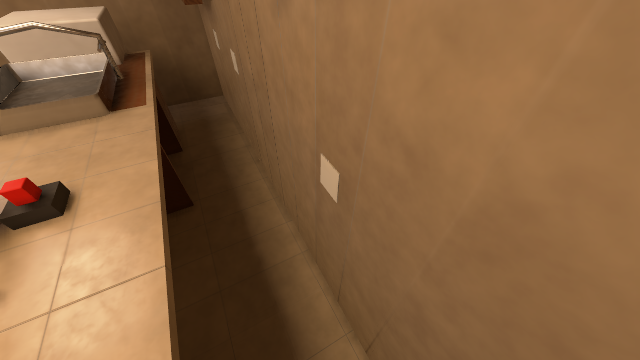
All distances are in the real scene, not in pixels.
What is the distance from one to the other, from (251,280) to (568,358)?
1.564 m

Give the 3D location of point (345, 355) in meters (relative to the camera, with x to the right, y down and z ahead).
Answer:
(0.142, 0.976, 1.318)

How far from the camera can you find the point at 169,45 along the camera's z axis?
2.972m

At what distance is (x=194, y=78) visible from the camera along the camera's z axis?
332.4 centimetres

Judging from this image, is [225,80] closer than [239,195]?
No

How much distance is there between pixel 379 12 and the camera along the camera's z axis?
0.466 metres

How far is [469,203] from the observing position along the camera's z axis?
42.6 cm

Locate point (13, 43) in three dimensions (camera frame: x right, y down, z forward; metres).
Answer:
(-2.183, -0.972, 1.688)

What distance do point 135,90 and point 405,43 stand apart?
1934mm

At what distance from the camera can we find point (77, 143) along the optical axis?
1205 mm

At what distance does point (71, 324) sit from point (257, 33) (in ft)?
4.251

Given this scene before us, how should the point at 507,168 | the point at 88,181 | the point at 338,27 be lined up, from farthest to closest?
the point at 88,181 → the point at 338,27 → the point at 507,168

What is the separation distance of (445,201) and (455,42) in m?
0.280

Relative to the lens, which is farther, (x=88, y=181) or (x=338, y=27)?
(x=88, y=181)

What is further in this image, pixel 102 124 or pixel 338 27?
pixel 102 124

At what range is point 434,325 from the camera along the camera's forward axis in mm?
647

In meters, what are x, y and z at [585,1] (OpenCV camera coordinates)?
(0.263, -0.177, 0.235)

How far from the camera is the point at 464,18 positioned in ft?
1.102

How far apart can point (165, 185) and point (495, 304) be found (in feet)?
6.796

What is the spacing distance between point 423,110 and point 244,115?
2.282m

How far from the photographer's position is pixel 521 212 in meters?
0.353

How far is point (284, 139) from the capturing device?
4.537ft

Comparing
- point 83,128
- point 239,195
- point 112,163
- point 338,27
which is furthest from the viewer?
point 239,195
